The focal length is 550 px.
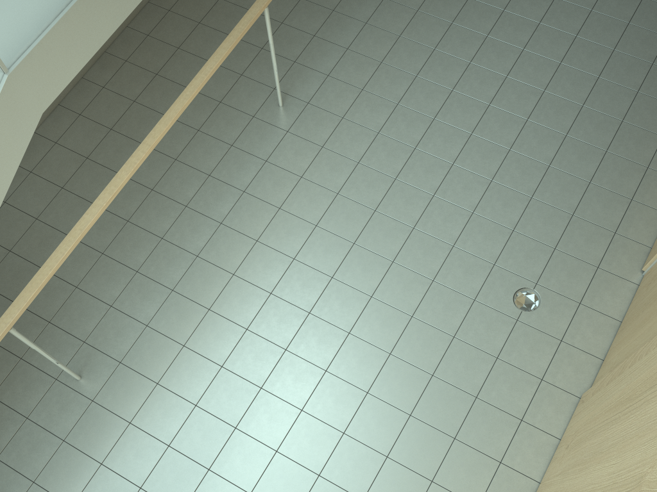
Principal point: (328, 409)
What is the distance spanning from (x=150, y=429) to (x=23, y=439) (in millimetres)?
866

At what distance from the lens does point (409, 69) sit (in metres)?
4.47

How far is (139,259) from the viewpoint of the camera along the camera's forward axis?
4051mm

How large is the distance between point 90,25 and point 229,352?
1.93 m

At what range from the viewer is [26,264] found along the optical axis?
161 inches

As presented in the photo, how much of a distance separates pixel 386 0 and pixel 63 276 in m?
3.60

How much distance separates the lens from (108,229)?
4.14 meters

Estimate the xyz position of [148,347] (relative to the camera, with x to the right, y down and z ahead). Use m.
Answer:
(-1.27, -0.43, 3.84)

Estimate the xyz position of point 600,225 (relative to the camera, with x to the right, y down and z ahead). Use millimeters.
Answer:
(1977, -1336, 3957)

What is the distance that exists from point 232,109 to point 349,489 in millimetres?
3234

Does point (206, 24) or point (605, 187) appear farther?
point (206, 24)

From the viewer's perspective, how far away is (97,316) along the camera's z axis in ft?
12.9

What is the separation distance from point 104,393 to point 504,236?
10.0 ft

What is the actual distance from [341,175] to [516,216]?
1.36 metres

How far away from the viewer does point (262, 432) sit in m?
3.62

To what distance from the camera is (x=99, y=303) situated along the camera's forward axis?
396 cm

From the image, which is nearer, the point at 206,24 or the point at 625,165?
the point at 625,165

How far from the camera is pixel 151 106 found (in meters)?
4.48

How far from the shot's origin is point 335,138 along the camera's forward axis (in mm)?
4294

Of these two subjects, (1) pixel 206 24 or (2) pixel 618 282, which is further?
(1) pixel 206 24

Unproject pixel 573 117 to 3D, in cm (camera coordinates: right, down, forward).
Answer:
(191, -227, 425)

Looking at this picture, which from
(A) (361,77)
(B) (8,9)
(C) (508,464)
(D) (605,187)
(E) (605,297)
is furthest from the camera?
(A) (361,77)

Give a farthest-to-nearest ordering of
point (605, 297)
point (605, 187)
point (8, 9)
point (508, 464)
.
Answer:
point (605, 187)
point (605, 297)
point (508, 464)
point (8, 9)
